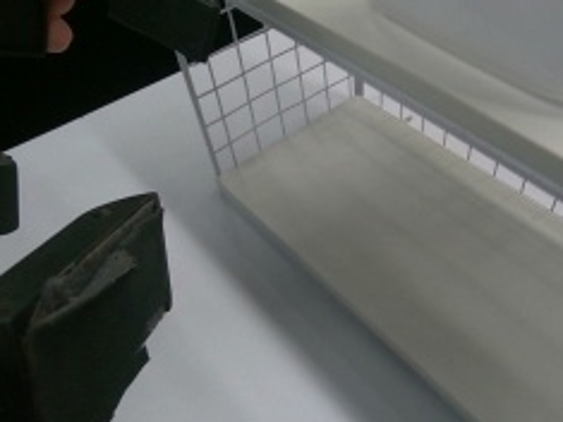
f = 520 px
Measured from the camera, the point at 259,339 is 13.4 in away.
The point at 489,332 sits 11.7 in from the camera.
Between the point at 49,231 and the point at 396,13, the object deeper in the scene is the point at 49,231.
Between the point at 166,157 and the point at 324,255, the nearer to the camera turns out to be the point at 324,255.
